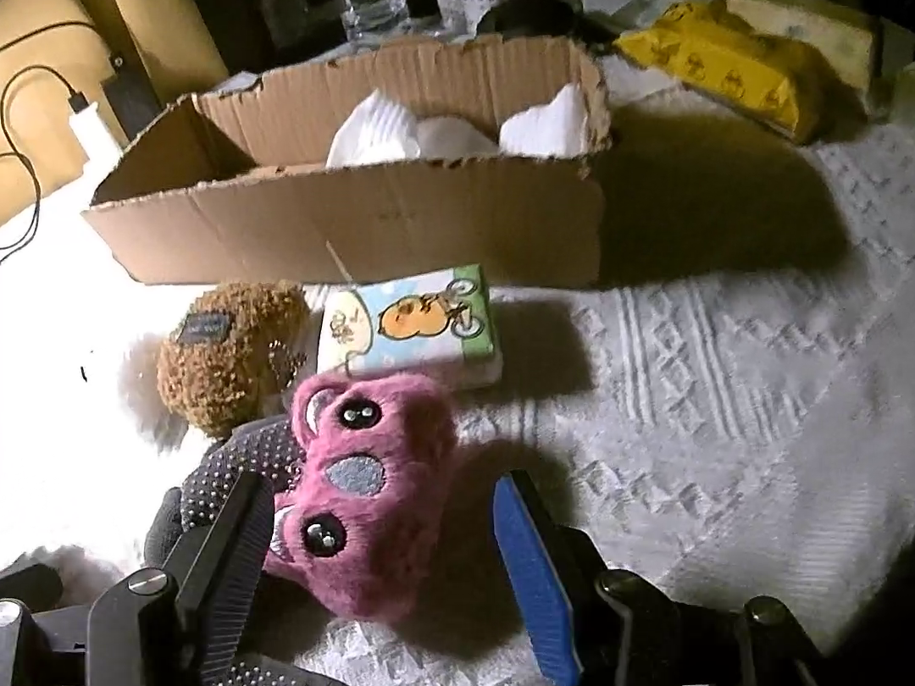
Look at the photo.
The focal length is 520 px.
Prompt: Tapping the cardboard box located at (228,190) on its left edge sends it which way, away from the centre or toward the centre of the image?
Response: toward the centre

Prompt: Picture a shutter sliding up over the image from the bottom. Which gets covered first: the pink furry plush or the tissue pack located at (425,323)?
Response: the pink furry plush

Prompt: If only a small saucer is free to put one down on, which would fit on it less easily, the pink furry plush or the cardboard box located at (228,190)?
Response: the cardboard box

Prompt: Which way, left or right, should the robot turn its wrist to bring the cardboard box located at (228,190) to the middle of the picture?
Response: left

